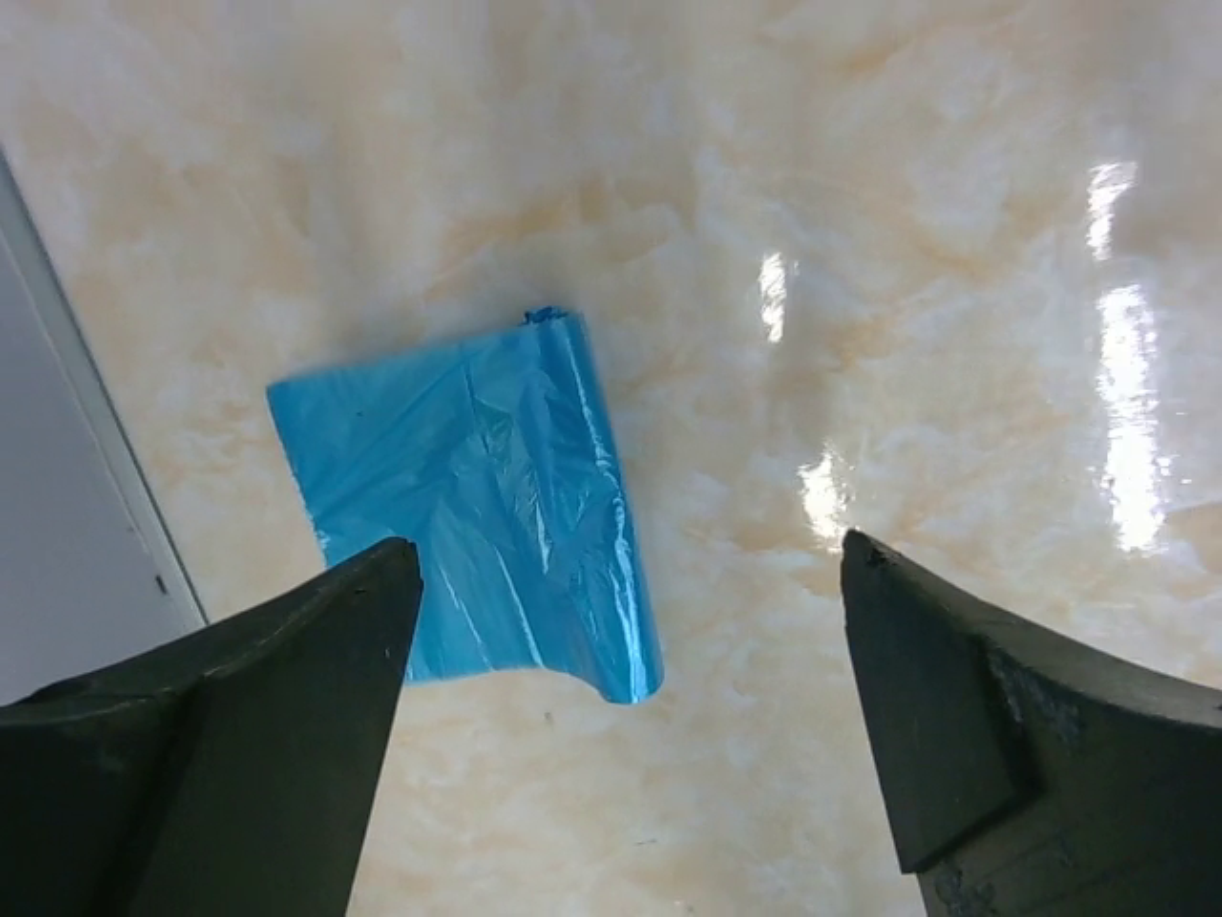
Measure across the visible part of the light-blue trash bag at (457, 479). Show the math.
Real size ~ 10.6 cm
Edge pixels: (422, 350), (508, 667)
Apparent size = sqrt((508 - 422)**2 + (667 - 350)**2) = 328 px
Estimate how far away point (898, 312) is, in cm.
20.5
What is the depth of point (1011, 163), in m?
0.191
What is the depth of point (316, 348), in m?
0.227
